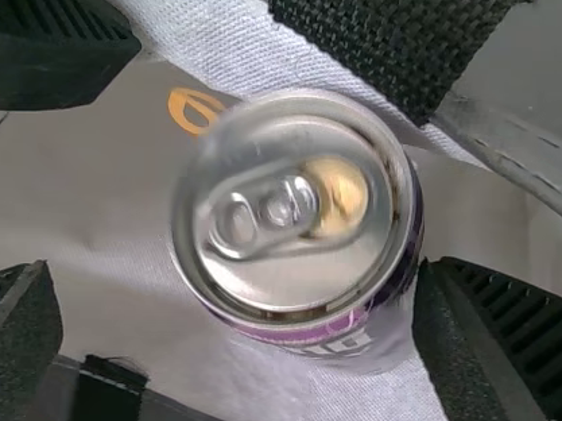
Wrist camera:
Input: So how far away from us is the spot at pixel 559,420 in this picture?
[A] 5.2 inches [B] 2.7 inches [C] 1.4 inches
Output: [B] 2.7 inches
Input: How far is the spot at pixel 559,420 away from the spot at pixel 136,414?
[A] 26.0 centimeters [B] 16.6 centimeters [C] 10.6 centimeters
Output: [B] 16.6 centimeters
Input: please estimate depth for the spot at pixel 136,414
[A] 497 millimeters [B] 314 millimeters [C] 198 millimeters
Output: [C] 198 millimeters
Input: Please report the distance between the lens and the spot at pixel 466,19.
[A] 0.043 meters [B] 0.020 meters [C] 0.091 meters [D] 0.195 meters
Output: [C] 0.091 meters
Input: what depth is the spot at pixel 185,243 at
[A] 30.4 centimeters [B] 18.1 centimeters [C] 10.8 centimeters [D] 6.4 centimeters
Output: [C] 10.8 centimeters
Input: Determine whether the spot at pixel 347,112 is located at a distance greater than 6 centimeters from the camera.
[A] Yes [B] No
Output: [A] Yes
